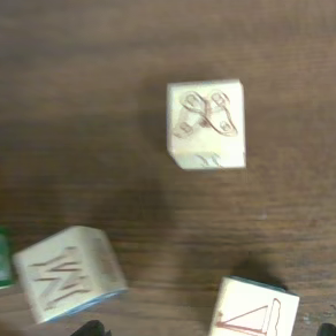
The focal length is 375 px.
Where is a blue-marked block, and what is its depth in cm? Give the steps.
Location: (69, 273)
Opposite edges: (24, 289), (114, 252)
Span in pixels = √((114 − 24)² + (289 − 252)²) = 97 px
Physical span ≈ 4.1 cm
Depth = focal length × physical span ÷ span in pixels = 375 × 4.1 ÷ 97 = 15.9 cm
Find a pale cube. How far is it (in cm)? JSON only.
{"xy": [206, 123], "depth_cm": 15.4}
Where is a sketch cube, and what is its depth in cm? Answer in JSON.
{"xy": [253, 324], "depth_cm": 14.1}
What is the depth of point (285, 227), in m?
0.18
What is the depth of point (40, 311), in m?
0.15
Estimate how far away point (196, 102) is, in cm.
15.6
